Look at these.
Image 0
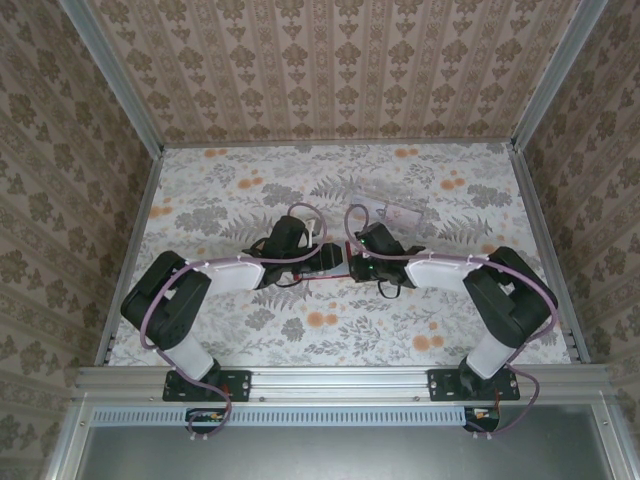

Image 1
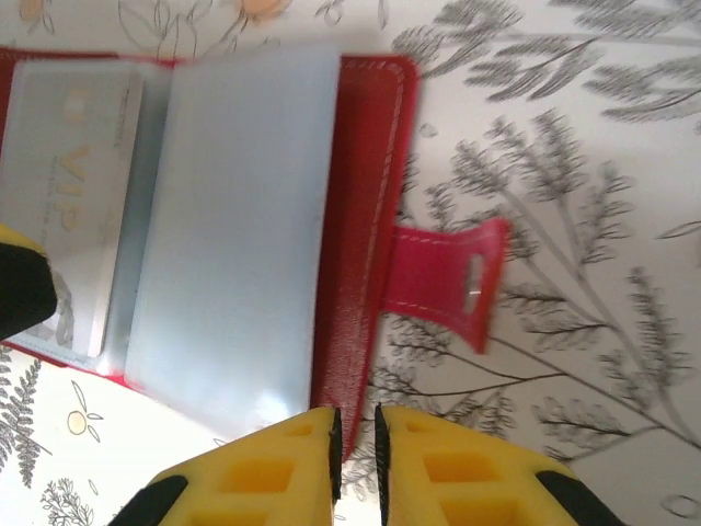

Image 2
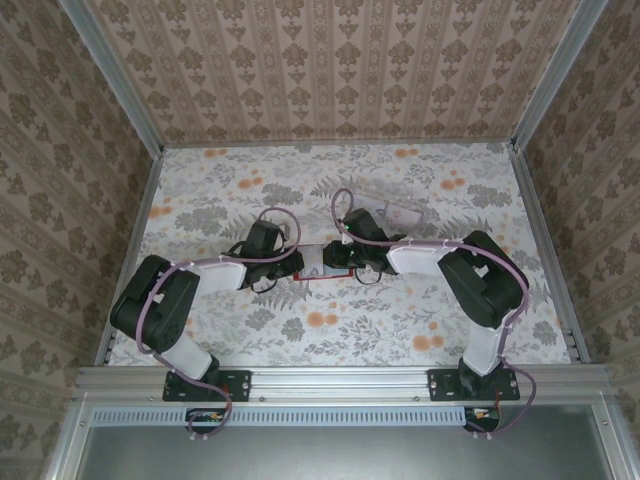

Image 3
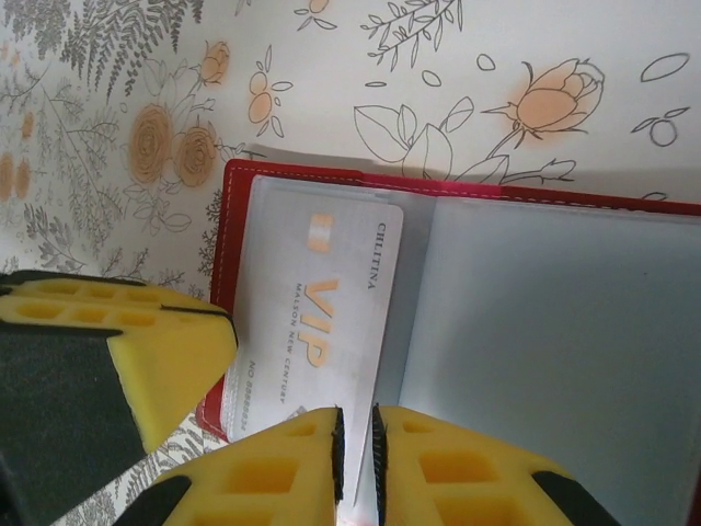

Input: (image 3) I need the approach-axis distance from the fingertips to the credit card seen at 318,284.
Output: 4.3 centimetres
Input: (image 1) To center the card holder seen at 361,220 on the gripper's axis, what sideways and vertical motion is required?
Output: 0.1 centimetres right, 3.6 centimetres up
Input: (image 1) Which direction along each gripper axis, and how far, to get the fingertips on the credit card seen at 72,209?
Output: 9.0 centimetres left, 3.1 centimetres up, 6.0 centimetres forward
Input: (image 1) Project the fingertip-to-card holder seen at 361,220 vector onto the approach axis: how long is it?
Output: 3.4 centimetres
